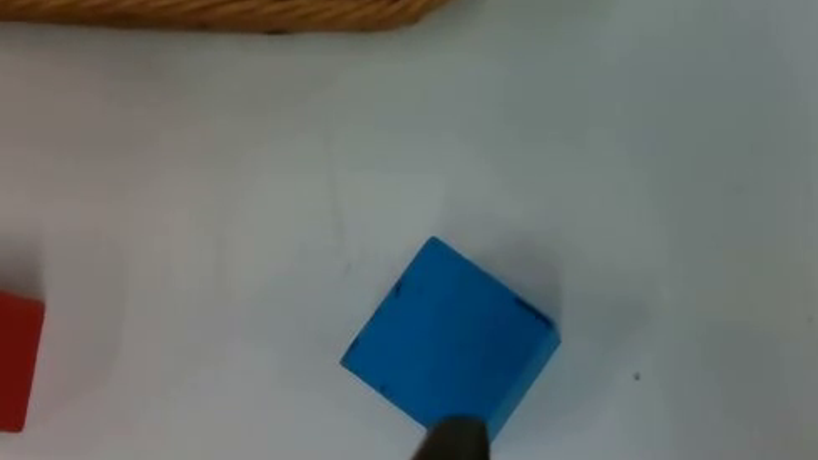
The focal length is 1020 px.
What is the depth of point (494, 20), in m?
0.40
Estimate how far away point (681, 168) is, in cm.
37.8
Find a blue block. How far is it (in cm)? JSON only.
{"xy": [452, 345], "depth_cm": 32.2}
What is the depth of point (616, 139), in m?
0.38
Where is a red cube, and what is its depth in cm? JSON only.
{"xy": [27, 311], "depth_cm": 36.7}
